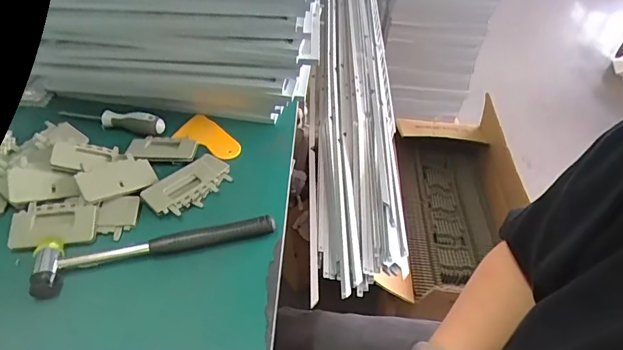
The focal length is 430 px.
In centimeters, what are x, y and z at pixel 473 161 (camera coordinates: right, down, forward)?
(44.5, -3.7, 118.4)

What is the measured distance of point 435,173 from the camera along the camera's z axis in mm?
1209

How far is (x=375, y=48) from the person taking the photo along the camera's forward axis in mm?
1166

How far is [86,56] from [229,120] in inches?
7.68

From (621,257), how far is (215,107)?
496 mm

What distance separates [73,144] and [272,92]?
0.256 meters

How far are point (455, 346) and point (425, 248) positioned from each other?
665mm

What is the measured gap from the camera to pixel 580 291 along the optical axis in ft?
0.857

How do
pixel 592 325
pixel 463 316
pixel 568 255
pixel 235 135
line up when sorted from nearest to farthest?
pixel 592 325
pixel 568 255
pixel 463 316
pixel 235 135

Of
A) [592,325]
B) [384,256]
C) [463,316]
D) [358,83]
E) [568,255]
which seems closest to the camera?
[592,325]

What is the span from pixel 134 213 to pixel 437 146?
892mm

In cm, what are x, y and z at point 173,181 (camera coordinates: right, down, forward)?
(-16.6, 0.8, 51.7)

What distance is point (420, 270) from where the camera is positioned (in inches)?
38.82

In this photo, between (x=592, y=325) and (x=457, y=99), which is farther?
(x=457, y=99)

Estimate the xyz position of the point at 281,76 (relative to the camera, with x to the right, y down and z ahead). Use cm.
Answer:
(-3.8, -12.2, 53.4)

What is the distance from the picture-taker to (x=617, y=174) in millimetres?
256

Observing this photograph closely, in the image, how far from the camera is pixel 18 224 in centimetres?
46.1

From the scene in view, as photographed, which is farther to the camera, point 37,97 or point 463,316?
point 37,97

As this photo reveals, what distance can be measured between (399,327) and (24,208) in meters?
0.483

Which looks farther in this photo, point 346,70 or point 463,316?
point 346,70

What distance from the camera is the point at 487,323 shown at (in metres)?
0.383

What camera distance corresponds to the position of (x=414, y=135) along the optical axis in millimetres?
1161

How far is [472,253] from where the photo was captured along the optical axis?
102.3 cm
